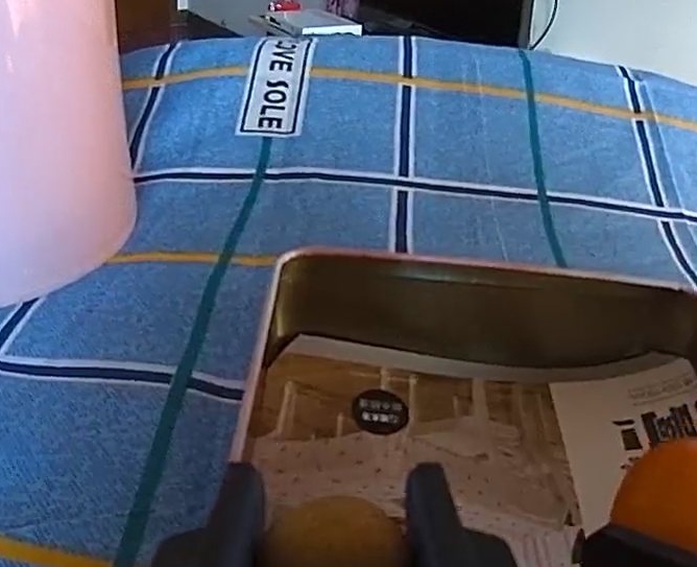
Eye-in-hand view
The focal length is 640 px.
Between the small brownish-yellow fruit at column 334, row 561 and the spot at column 551, row 20, which is further from where the shot was taken?
Options: the spot at column 551, row 20 | the small brownish-yellow fruit at column 334, row 561
the spot at column 551, row 20

What's the camera's distance to the spot at column 54, row 353?
Options: 216 millimeters | 335 millimeters | 89 millimeters | 139 millimeters
216 millimeters

Which is the far one, the orange at column 683, row 514 or the metal tray at column 488, row 277?
Options: the orange | the metal tray
the metal tray

What's the depth to the spot at column 253, row 254?
Options: 281 millimeters | 604 millimeters
281 millimeters

Range to the spot at column 448, row 443?
Options: 197 millimeters | 111 millimeters | 62 millimeters
197 millimeters

Say the depth of the spot at column 191, row 213.
Options: 198 millimeters | 311 millimeters
311 millimeters

What's the distance from my viewpoint to the spot at column 528, row 412?
Options: 209 millimeters | 101 millimeters | 23 millimeters | 48 millimeters
209 millimeters

Any idea how far the metal tray at column 488, row 277 is from the spot at column 448, row 443?
Options: 36 millimeters | 83 millimeters | 55 millimeters
55 millimeters

